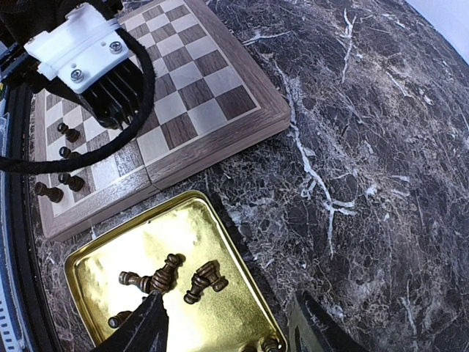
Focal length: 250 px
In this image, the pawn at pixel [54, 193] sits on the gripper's left.
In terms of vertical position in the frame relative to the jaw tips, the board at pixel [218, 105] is further up.
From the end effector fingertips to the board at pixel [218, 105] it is 18.2 centimetres.
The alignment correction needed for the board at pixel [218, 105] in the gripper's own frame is 1.0 centimetres left and 4.8 centimetres up.
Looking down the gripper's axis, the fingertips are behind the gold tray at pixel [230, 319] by 6.2 centimetres.
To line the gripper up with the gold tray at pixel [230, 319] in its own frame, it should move 0.2 centimetres right and 11.1 centimetres down.
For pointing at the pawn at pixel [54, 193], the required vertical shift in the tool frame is down.
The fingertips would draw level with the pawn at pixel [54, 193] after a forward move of 12.8 centimetres.
